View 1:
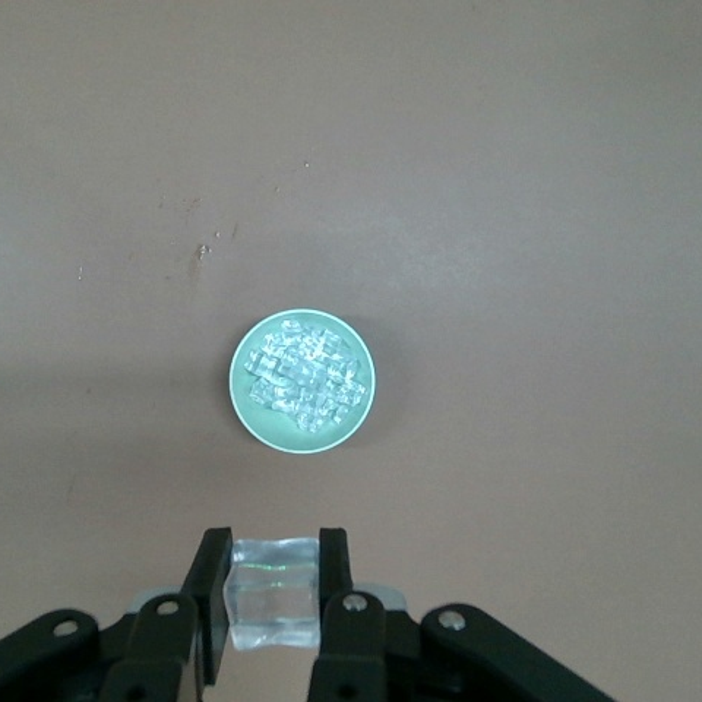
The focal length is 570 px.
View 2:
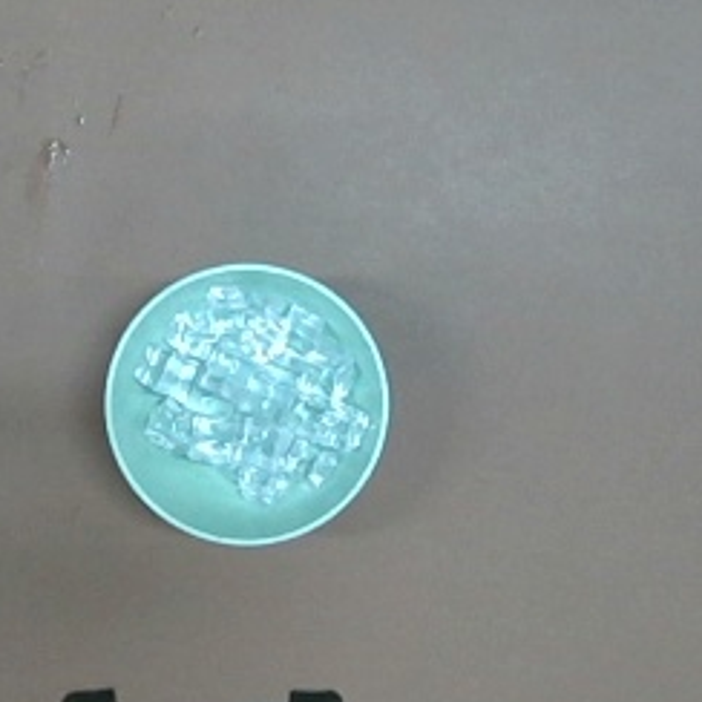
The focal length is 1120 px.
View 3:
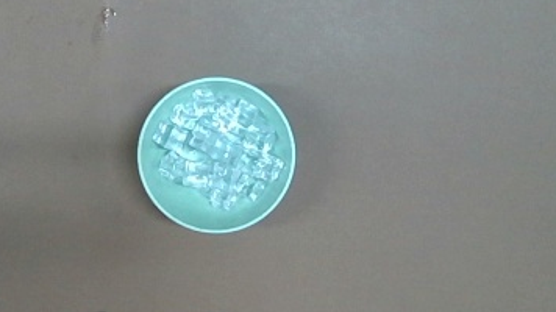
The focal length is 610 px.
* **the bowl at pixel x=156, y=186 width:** 139 mm
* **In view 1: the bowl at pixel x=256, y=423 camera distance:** 545 mm
